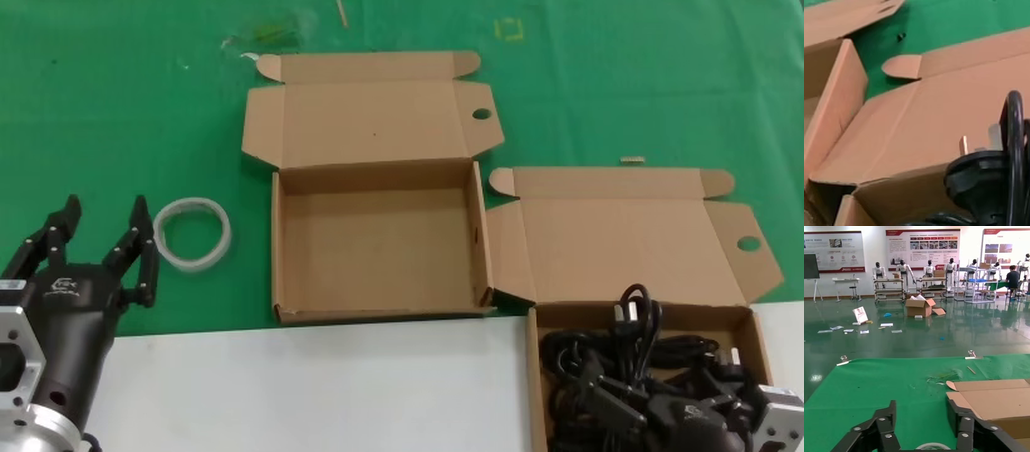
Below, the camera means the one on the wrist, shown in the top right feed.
The point at <841, 127> is less than 20 centimeters from camera, true? No.
How far off is the point at <849, 134> from whoever took this picture? Round it. Answer in a sentence. The depth is 36 centimeters.
Is the camera more than 20 centimeters away from the point at <973, 128>? Yes.
